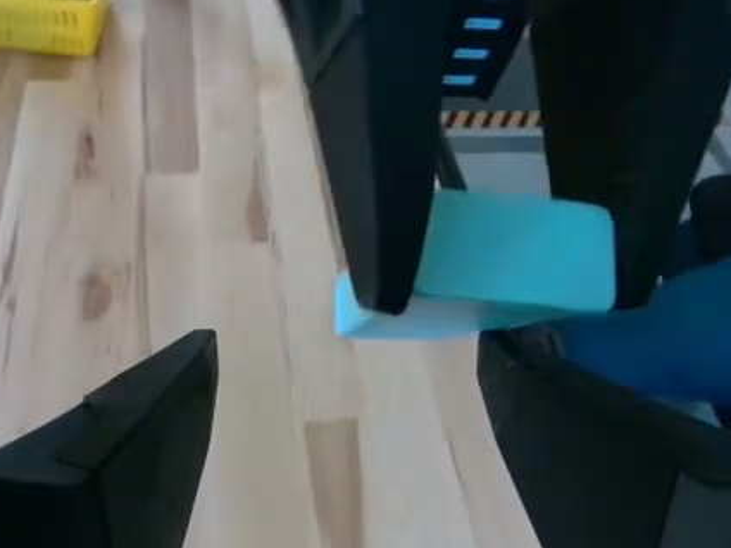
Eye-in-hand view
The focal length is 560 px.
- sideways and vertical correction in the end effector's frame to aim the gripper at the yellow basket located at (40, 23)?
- Left: 22.0 centimetres and up: 8.2 centimetres
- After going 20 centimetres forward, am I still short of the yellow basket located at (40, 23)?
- Yes
